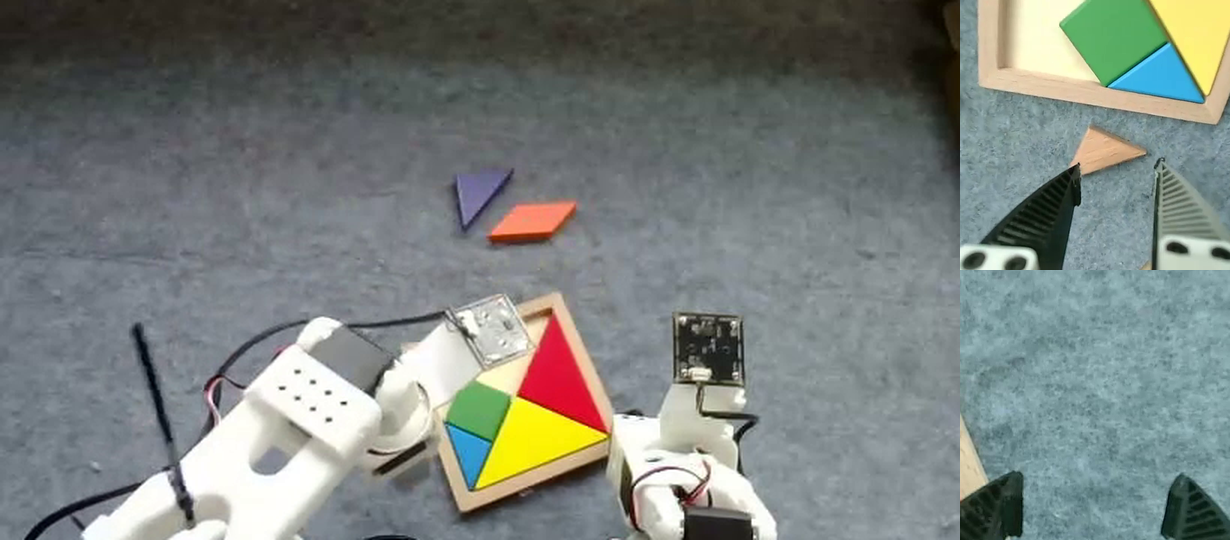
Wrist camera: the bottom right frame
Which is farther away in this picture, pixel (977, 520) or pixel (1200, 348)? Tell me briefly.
Looks like pixel (1200, 348).

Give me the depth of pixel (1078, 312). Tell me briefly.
Looks like 14.9 cm.

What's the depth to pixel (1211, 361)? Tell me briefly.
15.2 cm.

